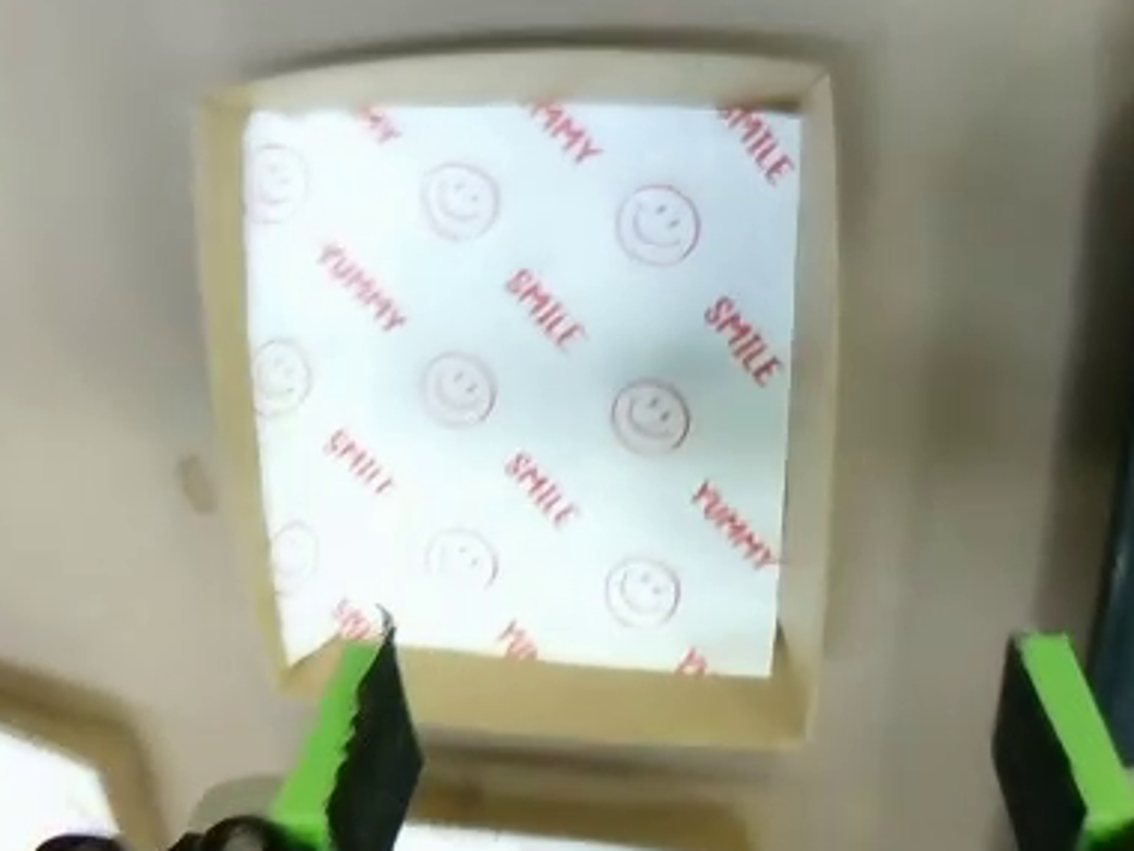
Side to side, the width of the empty paper-lined box is about 146 mm.
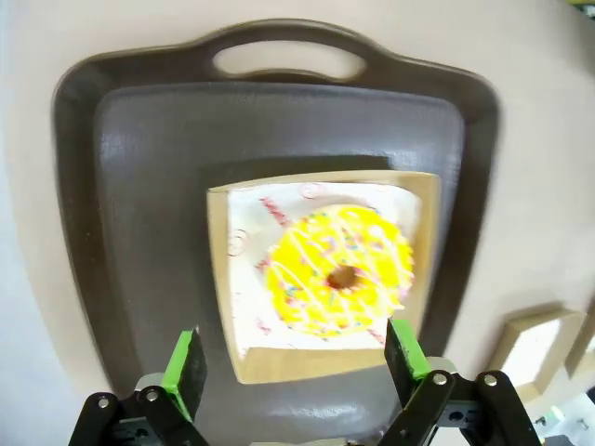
Side to side, the width of the yellow-iced donut is about 90 mm.
